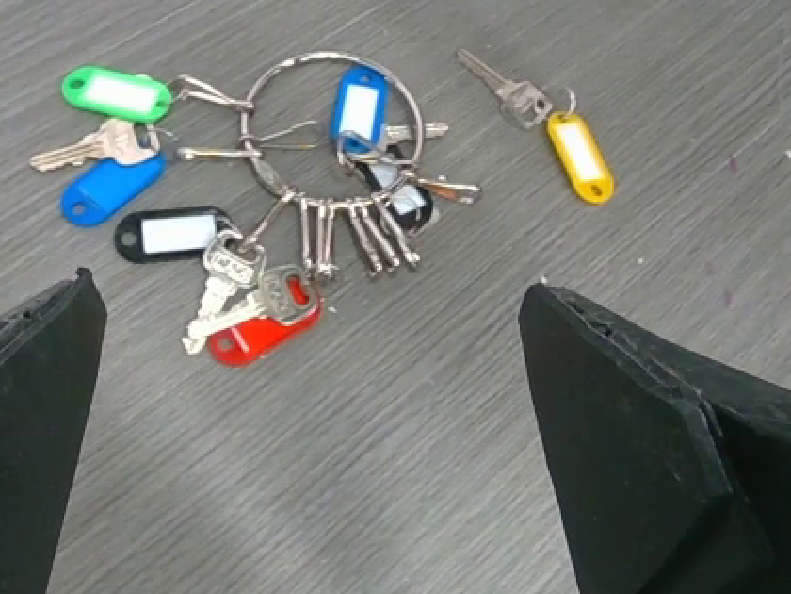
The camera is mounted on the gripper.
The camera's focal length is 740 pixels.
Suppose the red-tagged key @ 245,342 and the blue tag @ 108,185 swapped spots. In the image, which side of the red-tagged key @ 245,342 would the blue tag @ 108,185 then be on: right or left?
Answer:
right
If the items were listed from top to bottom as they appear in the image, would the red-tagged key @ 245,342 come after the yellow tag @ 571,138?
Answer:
yes
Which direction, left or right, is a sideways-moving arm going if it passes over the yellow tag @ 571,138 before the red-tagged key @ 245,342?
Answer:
left
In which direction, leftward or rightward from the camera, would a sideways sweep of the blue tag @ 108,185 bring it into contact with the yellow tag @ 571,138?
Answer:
rightward
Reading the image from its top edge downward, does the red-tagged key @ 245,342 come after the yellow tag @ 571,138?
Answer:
yes
